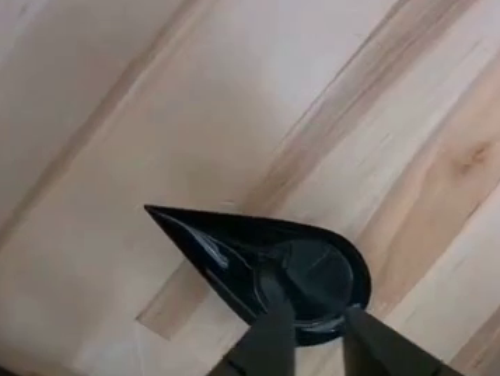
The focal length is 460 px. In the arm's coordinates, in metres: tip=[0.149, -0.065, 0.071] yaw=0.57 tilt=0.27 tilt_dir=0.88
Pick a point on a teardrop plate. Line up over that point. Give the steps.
Teardrop plate: pixel (250, 256)
Where the gripper would land: (265, 252)
Error right in the picture ~ -0.006 m
Error up in the picture ~ -0.001 m
Picture right, in the arm's axes = (cos(yaw), sin(yaw)) = (cos(0.57), sin(0.57)) = (0.842, 0.540)
Picture up, in the arm's axes = (-sin(yaw), cos(yaw)) = (-0.540, 0.842)
Move = error right * picture right + error up * picture up = -0.006 * (0.842, 0.540) + (-0.001) * (-0.540, 0.842) = (-0.005, -0.004) m
Goal = tip + move = (0.149, -0.065) + (-0.005, -0.004) = (0.144, -0.069) m
Distance to move = sqrt((-0.005)**2 + (-0.004)**2) = 0.006 m
Lined up to begin with (within 0.02 m)? 0.006 < 0.02, so yes
